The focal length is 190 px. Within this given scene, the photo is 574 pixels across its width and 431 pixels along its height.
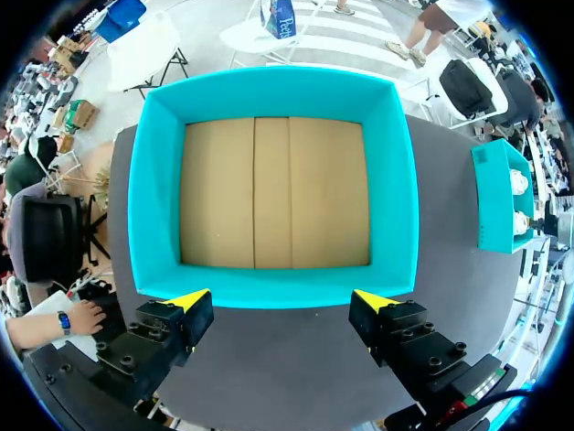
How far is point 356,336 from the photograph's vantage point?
339 mm

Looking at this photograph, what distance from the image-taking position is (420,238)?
34.7cm

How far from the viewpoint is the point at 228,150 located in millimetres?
330

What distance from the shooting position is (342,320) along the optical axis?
0.339m

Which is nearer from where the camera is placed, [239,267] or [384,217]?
[384,217]

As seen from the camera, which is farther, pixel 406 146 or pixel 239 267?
pixel 239 267

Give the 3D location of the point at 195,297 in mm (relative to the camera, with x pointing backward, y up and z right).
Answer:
(-89, -44, -50)

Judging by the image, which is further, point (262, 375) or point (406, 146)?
point (262, 375)

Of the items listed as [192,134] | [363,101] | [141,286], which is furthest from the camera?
[192,134]

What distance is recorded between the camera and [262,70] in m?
0.201

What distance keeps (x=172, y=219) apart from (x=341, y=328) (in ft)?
1.281

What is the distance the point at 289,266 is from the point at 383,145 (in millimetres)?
259

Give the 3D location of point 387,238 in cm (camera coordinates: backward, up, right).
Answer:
(-27.4, -3.5, 15.9)

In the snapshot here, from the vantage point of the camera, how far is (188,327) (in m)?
0.072

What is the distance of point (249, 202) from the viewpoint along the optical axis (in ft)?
1.085

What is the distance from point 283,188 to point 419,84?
1908mm

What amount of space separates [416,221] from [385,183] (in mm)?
94

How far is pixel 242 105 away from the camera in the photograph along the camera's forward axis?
0.944 ft

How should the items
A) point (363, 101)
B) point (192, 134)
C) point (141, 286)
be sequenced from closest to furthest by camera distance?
point (141, 286) < point (363, 101) < point (192, 134)

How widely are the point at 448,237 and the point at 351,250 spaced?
0.280m

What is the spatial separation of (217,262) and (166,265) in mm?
93

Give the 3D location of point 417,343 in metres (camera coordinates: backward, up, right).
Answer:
(-0.046, -0.046, 0.047)

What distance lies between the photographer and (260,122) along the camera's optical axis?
33.2 cm
